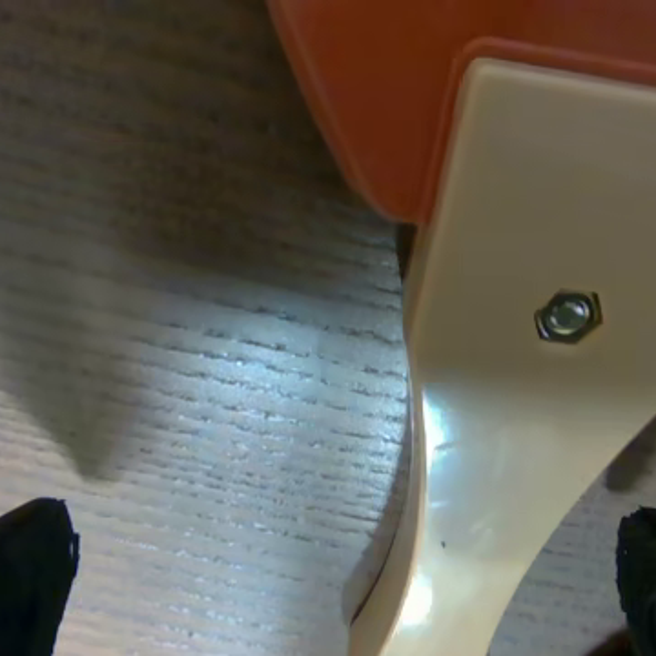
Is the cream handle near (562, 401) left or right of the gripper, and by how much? Right: 2.6 centimeters
